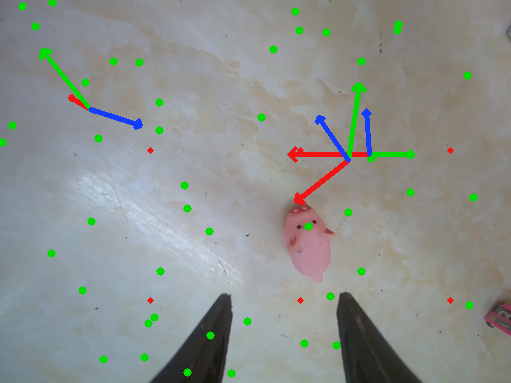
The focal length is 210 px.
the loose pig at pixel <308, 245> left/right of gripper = right
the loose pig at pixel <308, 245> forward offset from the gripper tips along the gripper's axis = 0.05 metres
